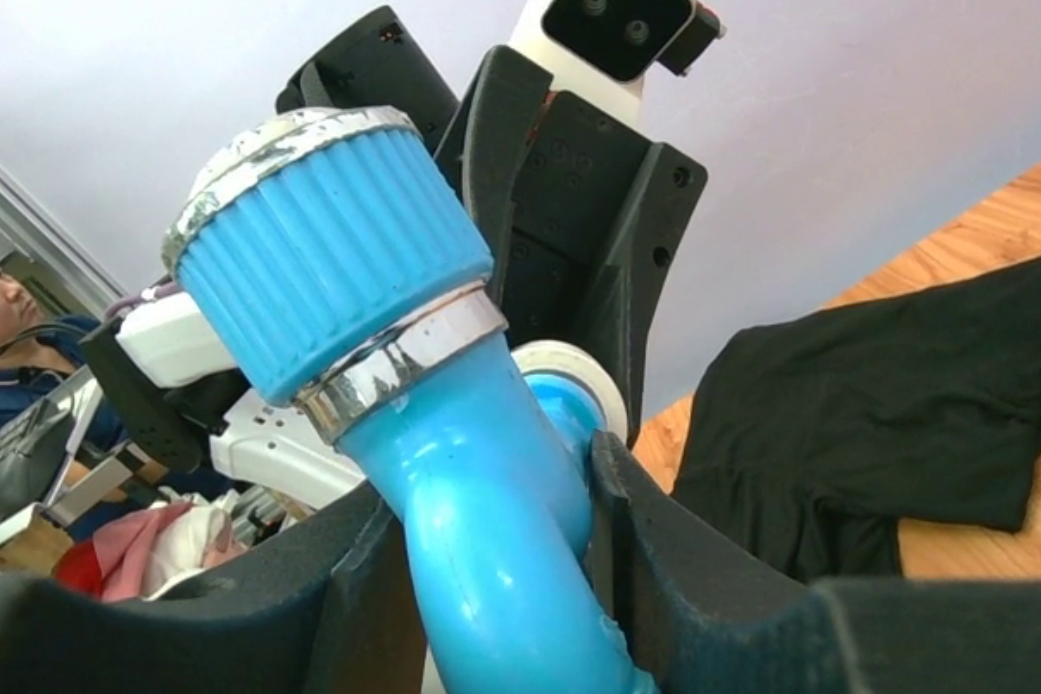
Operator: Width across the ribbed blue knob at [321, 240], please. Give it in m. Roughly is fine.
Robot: Just about 0.04 m.
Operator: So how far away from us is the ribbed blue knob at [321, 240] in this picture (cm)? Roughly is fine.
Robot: Around 9 cm.
